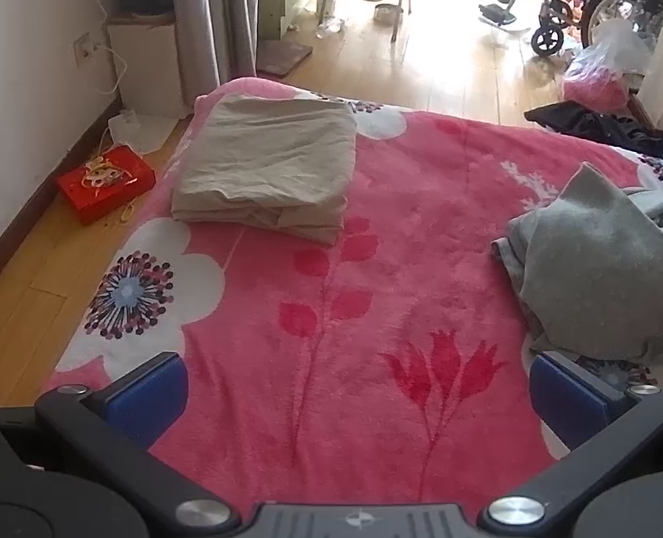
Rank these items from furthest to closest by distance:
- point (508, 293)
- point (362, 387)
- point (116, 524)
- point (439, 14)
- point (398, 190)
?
point (439, 14)
point (398, 190)
point (508, 293)
point (362, 387)
point (116, 524)

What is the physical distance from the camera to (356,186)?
2.465 feet

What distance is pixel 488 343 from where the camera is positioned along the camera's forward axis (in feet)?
1.94

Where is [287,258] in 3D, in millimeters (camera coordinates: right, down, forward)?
(-54, -13, 658)

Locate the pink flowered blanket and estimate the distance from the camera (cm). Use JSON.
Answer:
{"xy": [380, 312], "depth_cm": 61.9}

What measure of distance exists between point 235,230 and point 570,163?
21.02 inches

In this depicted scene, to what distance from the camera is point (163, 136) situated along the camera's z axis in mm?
1600

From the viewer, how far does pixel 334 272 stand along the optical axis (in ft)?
2.13

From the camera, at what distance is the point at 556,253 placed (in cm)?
58.6

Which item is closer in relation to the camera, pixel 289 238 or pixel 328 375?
pixel 328 375

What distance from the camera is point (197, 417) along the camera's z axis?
1.700 ft

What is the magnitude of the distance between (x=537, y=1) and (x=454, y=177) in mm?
1945

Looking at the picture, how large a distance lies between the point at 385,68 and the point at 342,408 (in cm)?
172.1

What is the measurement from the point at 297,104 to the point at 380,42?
1530 millimetres

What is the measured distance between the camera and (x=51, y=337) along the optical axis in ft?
3.71

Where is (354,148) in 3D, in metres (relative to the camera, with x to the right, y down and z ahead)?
(0.034, -0.185, 0.804)

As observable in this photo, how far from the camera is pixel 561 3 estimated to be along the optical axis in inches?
78.19

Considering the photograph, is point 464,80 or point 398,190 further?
point 464,80
